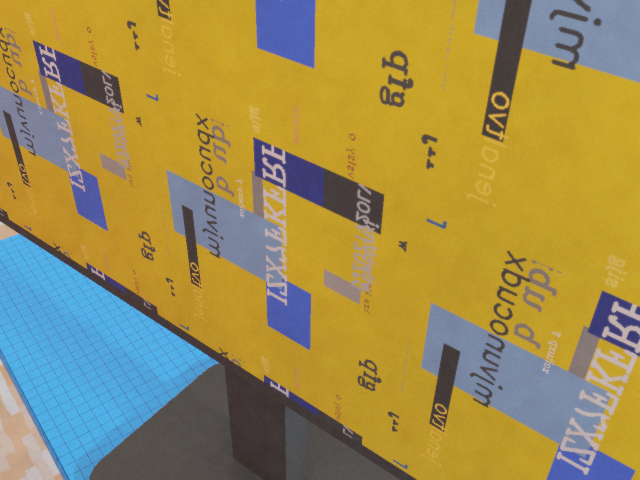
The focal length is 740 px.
> i need the depth for the surface at [324, 463]
About 586 mm.
> i need the depth for the surface at [237, 372]
About 492 mm.
> i need the depth for the surface at [384, 221]
About 333 mm.
> i need the depth for the surface at [222, 401]
About 632 mm.
> i need the depth for the surface at [14, 20]
About 442 mm.
> i need the depth for the surface at [163, 19]
About 357 mm.
> Give me the range from the camera to the surface at [344, 166].
About 331 mm.
